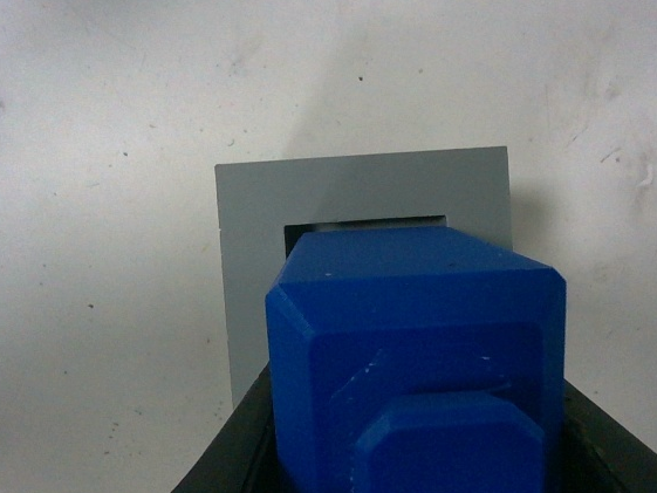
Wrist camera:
Depth of the spot at column 213, row 451 from the viewer? Round it. Answer: 7 centimetres
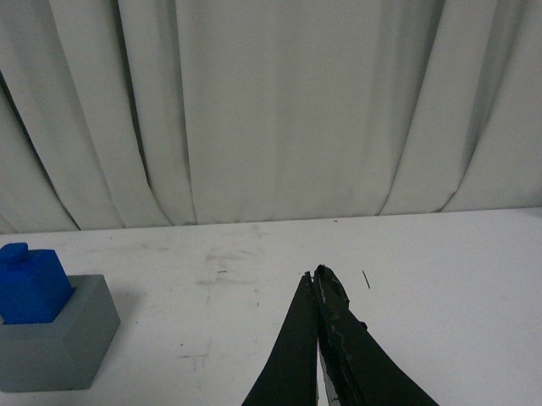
Depth of the spot at column 153, row 281 from the viewer? Round it. Answer: 49 centimetres
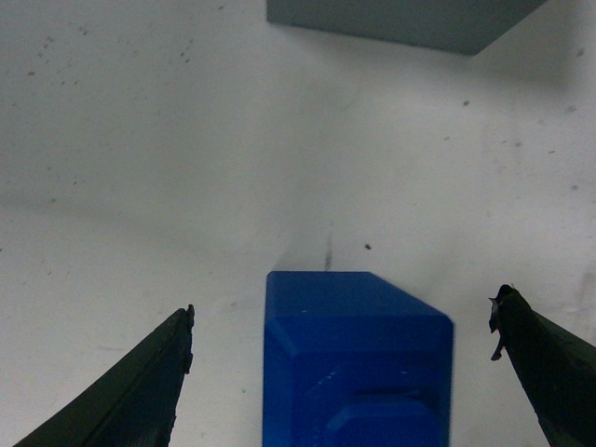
Depth of the spot at column 272, row 269 from the viewer? Round it. Answer: 15 centimetres
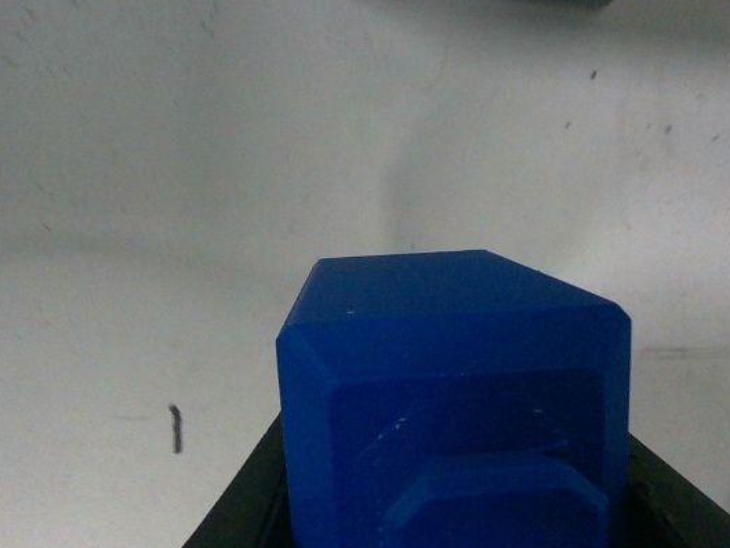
Depth of the spot at column 398, row 122 from the viewer? Round it. Answer: 17 centimetres
